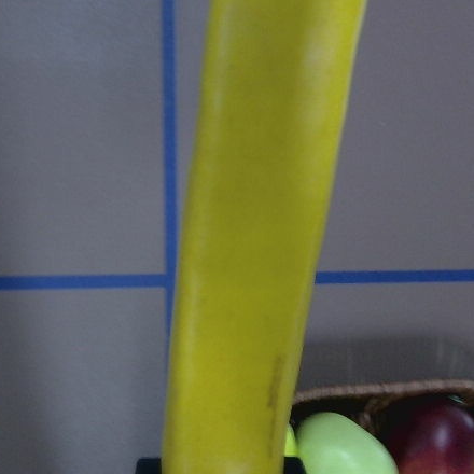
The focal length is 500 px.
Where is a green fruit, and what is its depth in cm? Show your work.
Location: (333, 444)
Edges: (297, 442), (379, 442)
Span in pixels = 379 - 297 = 82 px
Physical span ≈ 5.4 cm
Distance from the camera = focal length · physical span / span in pixels = 500 · 5.4 / 82 = 32.9 cm
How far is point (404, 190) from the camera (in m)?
0.410
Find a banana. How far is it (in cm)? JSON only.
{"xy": [286, 13], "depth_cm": 10.6}
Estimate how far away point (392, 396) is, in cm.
37.7
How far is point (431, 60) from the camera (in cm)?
40.9
